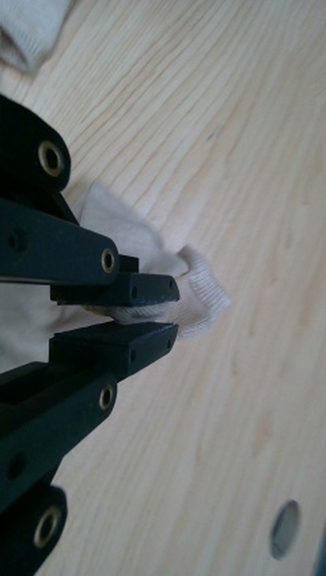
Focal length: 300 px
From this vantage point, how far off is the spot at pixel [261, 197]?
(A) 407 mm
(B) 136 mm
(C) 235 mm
(C) 235 mm
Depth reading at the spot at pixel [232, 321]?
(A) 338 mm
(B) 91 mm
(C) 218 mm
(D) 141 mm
(C) 218 mm
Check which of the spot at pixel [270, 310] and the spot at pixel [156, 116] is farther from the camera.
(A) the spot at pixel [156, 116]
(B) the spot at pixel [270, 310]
(B) the spot at pixel [270, 310]
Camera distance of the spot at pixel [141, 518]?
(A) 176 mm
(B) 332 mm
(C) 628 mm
(A) 176 mm
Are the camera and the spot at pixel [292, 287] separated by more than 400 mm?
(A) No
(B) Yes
(A) No
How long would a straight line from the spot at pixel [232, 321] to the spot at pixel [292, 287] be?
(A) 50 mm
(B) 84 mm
(B) 84 mm
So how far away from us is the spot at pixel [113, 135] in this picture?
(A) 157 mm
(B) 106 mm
(A) 157 mm
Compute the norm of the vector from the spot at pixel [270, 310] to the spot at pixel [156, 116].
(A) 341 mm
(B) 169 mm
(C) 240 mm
(B) 169 mm
